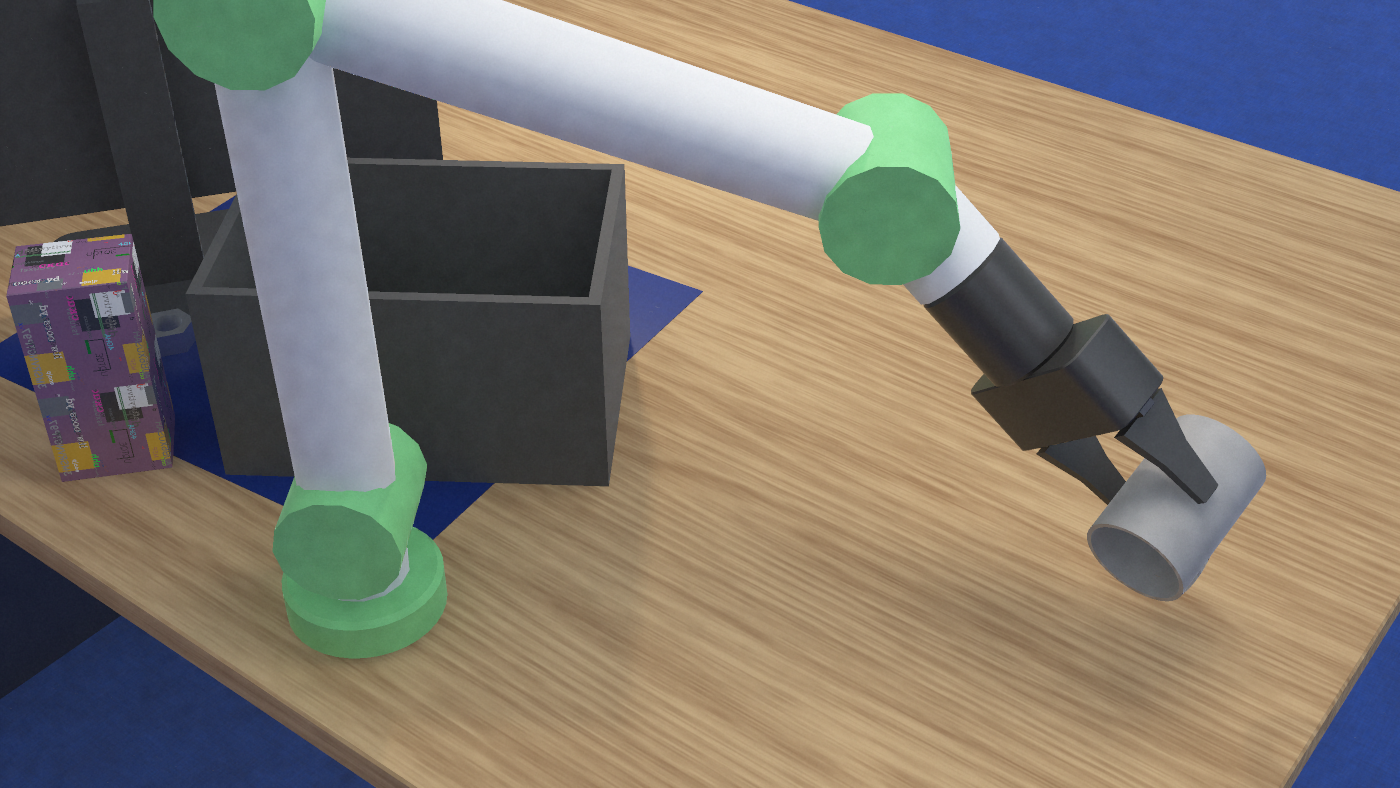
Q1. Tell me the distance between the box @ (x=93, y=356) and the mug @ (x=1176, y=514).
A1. Around 2.6 feet

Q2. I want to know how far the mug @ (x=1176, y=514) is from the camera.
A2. Around 3.6 feet

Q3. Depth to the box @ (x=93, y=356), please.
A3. Around 4.2 feet

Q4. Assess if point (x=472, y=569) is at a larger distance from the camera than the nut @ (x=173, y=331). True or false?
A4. False

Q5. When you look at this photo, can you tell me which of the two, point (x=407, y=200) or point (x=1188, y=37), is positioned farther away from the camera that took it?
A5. Point (x=1188, y=37)

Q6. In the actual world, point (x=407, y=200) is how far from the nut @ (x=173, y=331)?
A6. Around 0.8 feet

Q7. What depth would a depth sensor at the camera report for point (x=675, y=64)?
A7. Around 3.3 feet

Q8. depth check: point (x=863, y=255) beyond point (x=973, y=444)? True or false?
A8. False

